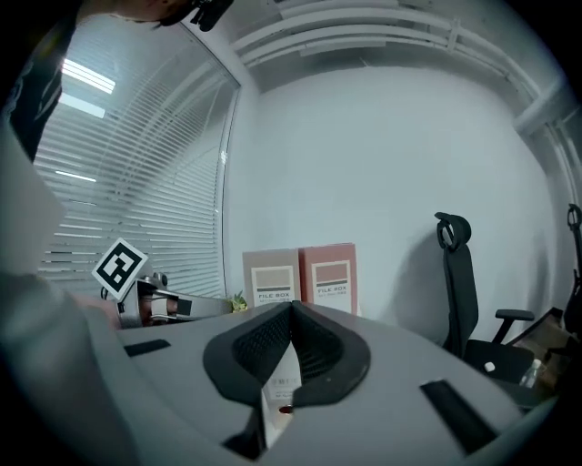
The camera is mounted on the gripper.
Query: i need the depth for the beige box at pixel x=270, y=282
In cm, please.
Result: 13.4
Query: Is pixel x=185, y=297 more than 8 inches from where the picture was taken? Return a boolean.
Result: False
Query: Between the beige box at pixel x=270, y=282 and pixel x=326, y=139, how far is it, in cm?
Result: 97.3
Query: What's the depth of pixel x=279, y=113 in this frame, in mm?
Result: 944
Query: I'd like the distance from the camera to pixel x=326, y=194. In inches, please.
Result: 30.5
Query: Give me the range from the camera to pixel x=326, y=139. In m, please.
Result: 0.797
